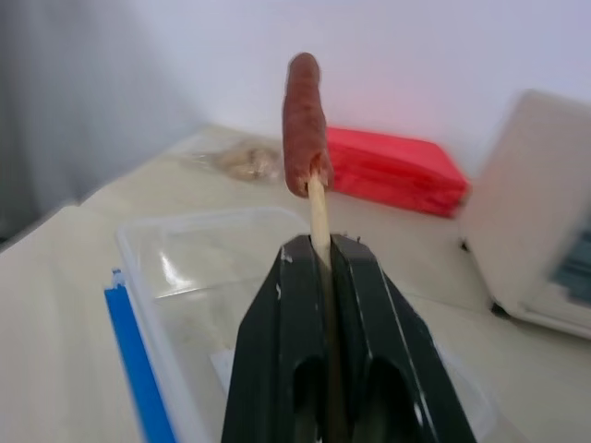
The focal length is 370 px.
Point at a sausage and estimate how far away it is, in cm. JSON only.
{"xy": [307, 157], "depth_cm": 12.0}
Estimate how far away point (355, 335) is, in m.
0.062
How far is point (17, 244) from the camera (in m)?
0.290
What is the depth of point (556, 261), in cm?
28.9
